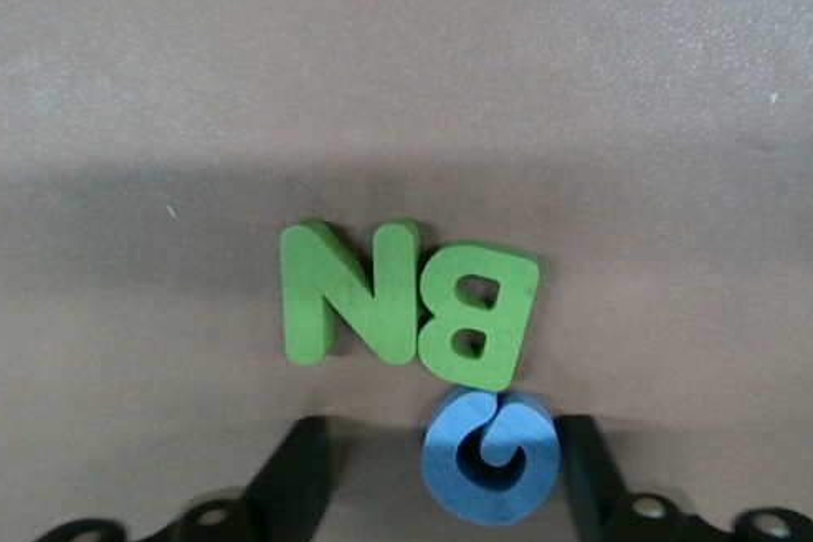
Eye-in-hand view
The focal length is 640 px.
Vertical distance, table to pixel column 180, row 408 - 0.0 centimeters.
